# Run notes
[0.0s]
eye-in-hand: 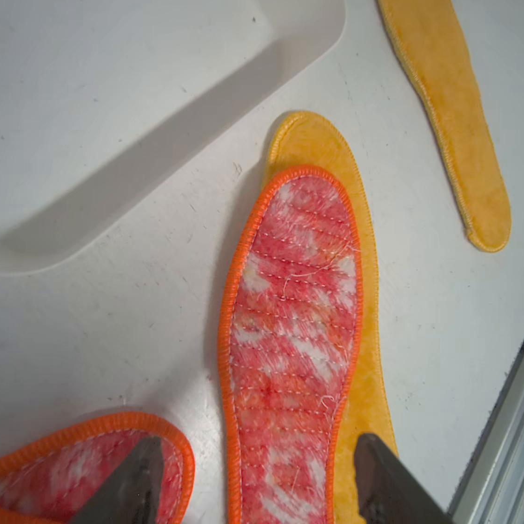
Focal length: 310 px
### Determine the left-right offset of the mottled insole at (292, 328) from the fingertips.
Right: 27mm

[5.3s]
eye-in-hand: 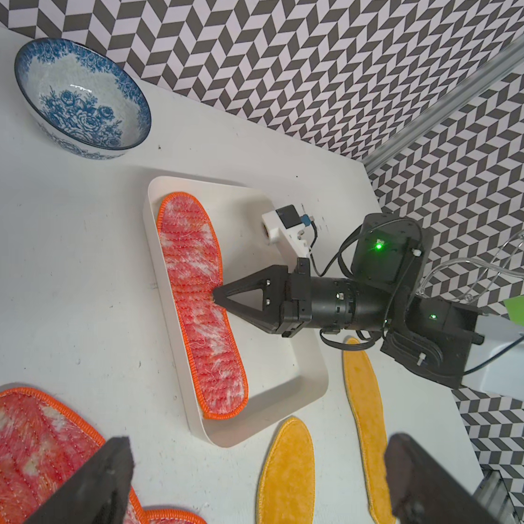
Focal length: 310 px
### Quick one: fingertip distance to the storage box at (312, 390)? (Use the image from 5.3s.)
Approximately 333mm

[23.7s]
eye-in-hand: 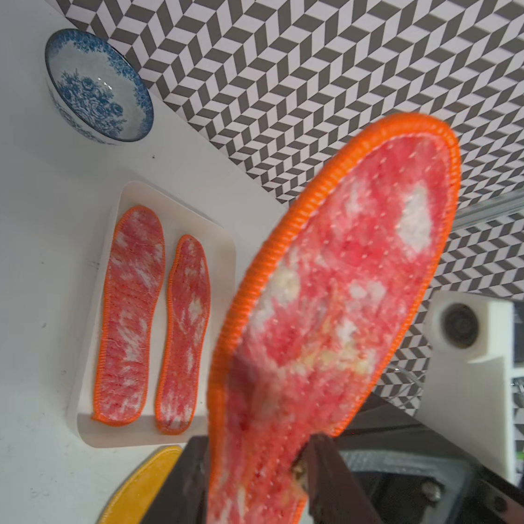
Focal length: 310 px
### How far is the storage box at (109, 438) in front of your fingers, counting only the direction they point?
Approximately 147mm

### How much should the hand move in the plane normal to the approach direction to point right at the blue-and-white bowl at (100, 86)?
Left: 180mm / up: 95mm

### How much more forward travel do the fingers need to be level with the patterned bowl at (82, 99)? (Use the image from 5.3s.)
Approximately 343mm

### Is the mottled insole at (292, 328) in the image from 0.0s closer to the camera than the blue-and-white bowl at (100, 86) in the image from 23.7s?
Yes

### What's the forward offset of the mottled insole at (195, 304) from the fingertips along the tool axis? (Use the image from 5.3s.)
Approximately 234mm

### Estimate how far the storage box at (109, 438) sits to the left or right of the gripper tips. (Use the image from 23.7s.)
Left: 134mm

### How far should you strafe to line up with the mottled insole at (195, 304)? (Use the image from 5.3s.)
Left: 50mm

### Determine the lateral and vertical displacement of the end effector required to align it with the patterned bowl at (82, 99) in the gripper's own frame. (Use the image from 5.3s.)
Left: 183mm / up: 82mm

